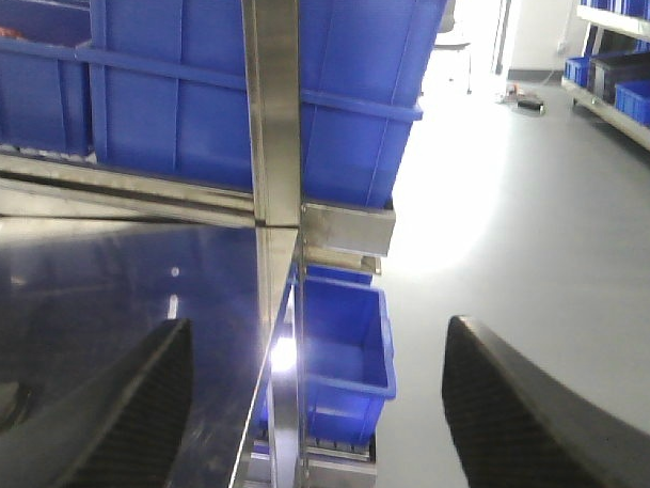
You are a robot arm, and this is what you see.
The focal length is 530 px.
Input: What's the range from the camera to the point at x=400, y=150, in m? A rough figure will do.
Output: around 0.76 metres
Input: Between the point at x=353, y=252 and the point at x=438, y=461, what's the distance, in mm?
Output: around 845 millimetres
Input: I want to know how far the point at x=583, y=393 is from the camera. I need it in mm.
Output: around 1609 millimetres
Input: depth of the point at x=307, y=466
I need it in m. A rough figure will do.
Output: around 1.02 metres
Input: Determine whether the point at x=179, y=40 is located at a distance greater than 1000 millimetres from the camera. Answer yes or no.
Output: no
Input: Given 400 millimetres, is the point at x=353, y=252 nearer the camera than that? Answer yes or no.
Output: no
